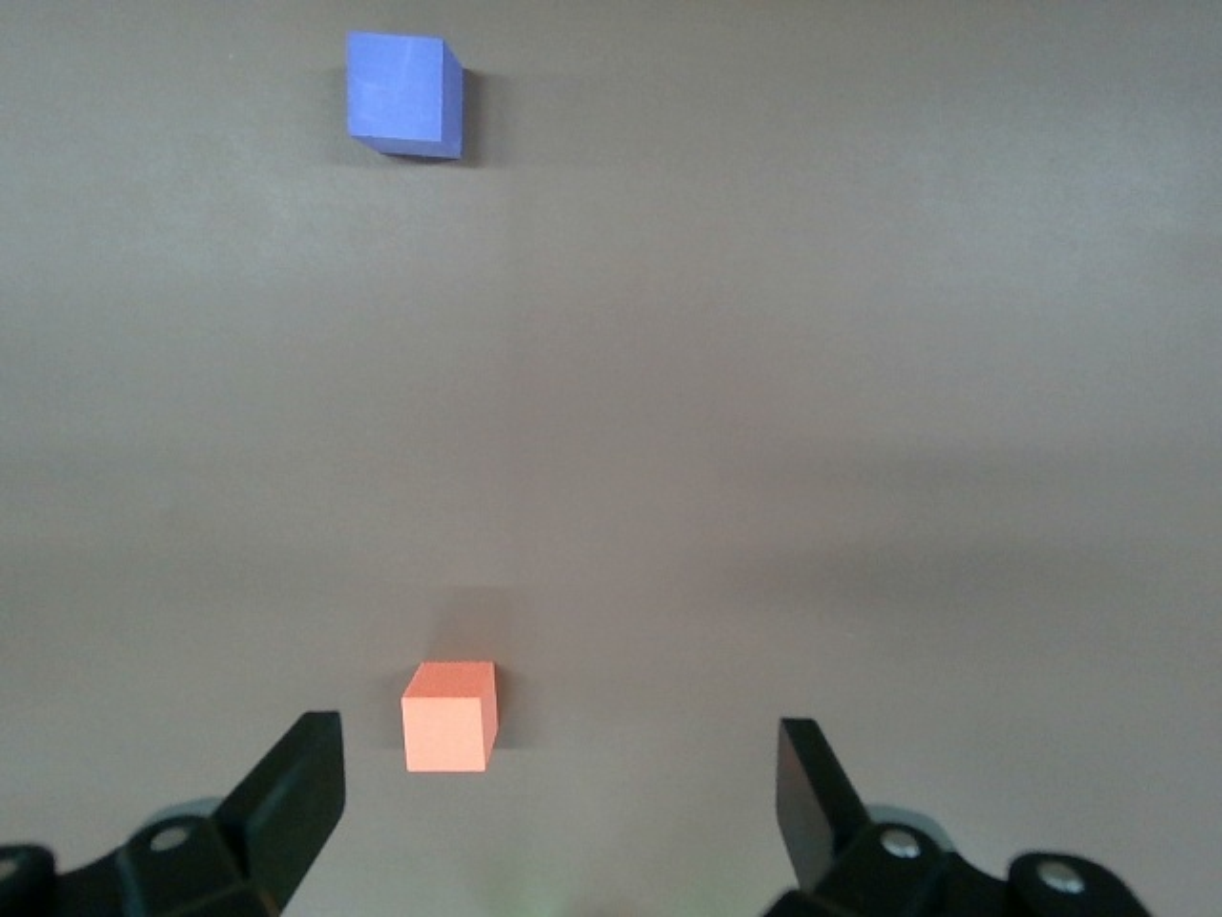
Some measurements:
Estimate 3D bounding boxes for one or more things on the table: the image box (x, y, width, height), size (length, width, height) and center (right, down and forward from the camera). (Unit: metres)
blue cube: [348, 32, 114, 127]; [0.068, 0.065, 0.059]; [-0.131, -0.234, 0.489] m
orange cube: [401, 661, 97, 111]; [0.067, 0.067, 0.059]; [-0.124, 0.201, 0.587] m

